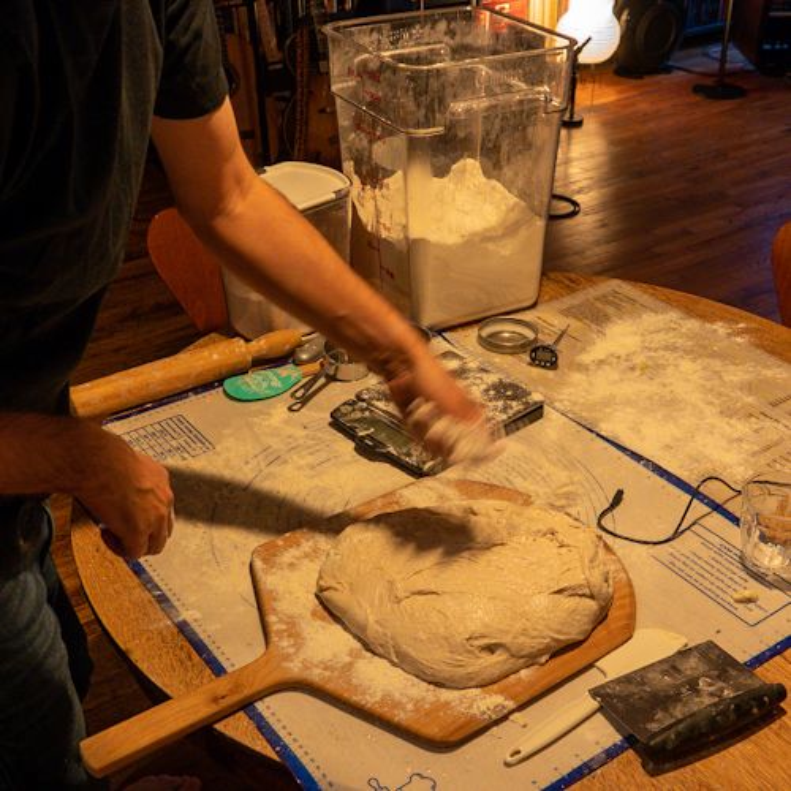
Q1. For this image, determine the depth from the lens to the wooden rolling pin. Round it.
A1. The distance from the camera to the wooden rolling pin is 6 ft.

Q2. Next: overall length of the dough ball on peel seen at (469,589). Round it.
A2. The physical length of the dough ball on peel seen at (469,589) comes to roughly 1 ft.

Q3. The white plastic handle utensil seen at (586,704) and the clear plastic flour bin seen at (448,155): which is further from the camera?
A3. Of the white plastic handle utensil seen at (586,704) and the clear plastic flour bin seen at (448,155), the camera is farther from the clear plastic flour bin.

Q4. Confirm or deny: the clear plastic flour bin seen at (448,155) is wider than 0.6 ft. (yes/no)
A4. Yes

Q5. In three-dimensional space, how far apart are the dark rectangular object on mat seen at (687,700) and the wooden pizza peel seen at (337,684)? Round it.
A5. The actual distance between the dark rectangular object on mat seen at (687,700) and the wooden pizza peel seen at (337,684) is close to 1 ft.

